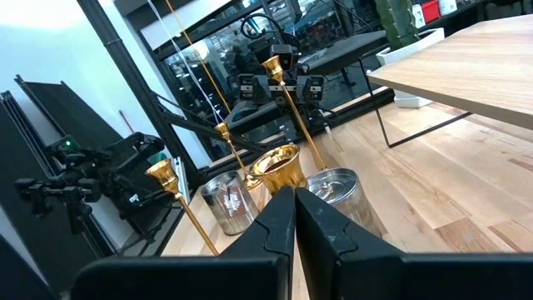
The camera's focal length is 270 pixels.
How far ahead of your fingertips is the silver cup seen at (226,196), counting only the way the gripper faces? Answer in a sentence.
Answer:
The approach depth from the fingertips to the silver cup seen at (226,196) is about 29.7 cm.
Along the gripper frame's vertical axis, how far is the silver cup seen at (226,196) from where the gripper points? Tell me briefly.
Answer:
It's 17.0 cm down.
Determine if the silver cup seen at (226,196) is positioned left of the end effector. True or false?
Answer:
true
